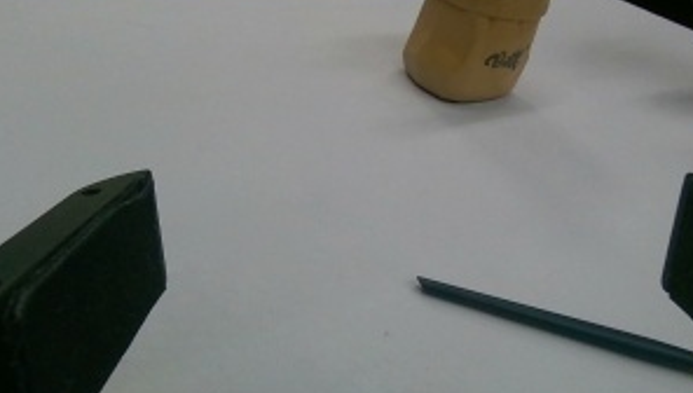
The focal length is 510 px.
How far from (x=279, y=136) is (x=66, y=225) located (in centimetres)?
20.0

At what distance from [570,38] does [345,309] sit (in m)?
0.421

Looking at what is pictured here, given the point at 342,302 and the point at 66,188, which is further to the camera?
the point at 66,188

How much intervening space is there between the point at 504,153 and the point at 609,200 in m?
0.062

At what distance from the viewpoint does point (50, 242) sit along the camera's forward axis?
0.066m

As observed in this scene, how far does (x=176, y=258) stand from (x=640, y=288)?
0.196 metres

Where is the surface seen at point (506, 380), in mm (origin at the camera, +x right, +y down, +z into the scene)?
(55, 63, 174)

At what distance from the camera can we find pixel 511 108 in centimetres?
34.3

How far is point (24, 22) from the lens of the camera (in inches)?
12.69

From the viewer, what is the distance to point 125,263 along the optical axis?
0.080 metres

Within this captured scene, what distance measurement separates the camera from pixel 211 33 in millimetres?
355

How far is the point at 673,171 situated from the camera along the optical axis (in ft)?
1.020

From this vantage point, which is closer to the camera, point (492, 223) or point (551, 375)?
point (551, 375)

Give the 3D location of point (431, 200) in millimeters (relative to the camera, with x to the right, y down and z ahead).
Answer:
(42, 2, 246)

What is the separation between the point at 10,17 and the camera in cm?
32.5

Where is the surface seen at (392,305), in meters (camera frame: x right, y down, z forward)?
(0.017, 0.041, 0.191)

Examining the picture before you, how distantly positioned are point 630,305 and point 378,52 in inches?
9.65

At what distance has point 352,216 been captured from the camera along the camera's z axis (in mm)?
227

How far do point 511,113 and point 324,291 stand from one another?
8.20 inches

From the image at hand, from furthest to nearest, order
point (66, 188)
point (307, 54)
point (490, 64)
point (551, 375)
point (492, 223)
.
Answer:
1. point (307, 54)
2. point (490, 64)
3. point (492, 223)
4. point (66, 188)
5. point (551, 375)

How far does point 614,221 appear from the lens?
0.258 meters

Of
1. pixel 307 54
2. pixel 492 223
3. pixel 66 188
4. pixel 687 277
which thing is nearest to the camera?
pixel 687 277
